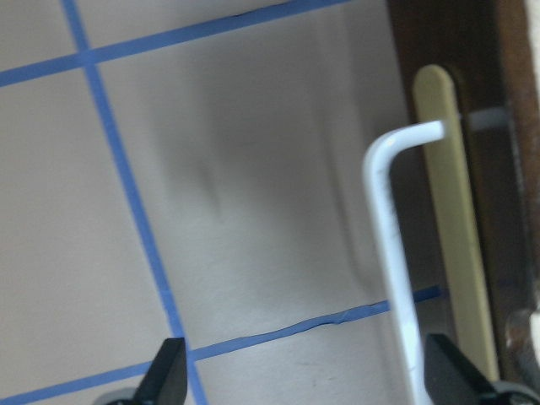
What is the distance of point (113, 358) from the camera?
31.5cm

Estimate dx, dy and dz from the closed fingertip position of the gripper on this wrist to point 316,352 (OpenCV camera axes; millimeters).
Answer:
(25, 67, 167)

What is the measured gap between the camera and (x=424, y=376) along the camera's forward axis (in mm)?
146

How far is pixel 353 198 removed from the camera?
0.310 meters

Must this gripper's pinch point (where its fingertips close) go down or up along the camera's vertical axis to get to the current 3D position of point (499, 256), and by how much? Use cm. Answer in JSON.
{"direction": "up", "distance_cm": 3.6}

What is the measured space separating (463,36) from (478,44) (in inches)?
0.48

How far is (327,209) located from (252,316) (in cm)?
10.6

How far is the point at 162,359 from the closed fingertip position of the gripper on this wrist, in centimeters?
5.8

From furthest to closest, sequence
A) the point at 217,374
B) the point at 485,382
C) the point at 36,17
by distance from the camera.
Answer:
the point at 217,374 → the point at 36,17 → the point at 485,382

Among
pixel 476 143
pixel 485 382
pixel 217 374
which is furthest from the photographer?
pixel 217 374

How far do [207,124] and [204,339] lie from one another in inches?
6.77

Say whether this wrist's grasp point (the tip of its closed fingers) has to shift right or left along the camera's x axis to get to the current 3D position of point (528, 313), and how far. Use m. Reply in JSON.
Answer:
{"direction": "right", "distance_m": 0.085}

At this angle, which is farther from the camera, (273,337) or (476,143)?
(273,337)

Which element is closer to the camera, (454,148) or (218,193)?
(454,148)

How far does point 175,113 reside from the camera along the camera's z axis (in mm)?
289

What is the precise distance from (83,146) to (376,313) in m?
0.265

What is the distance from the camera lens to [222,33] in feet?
0.928

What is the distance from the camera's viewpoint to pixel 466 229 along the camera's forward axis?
6.80 inches

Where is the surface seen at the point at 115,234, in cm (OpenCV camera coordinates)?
(-12.0, 2.3, 29.9)

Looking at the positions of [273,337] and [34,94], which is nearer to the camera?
[34,94]

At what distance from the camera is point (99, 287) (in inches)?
12.01

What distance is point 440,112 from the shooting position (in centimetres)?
16.9

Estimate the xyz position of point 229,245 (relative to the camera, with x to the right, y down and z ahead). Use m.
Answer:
(-0.034, 0.033, 0.308)

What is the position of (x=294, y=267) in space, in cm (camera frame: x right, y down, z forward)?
(1.8, 5.1, 31.5)

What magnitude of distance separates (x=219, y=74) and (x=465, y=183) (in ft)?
0.628

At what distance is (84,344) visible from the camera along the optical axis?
0.311m

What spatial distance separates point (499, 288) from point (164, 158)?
0.230 meters
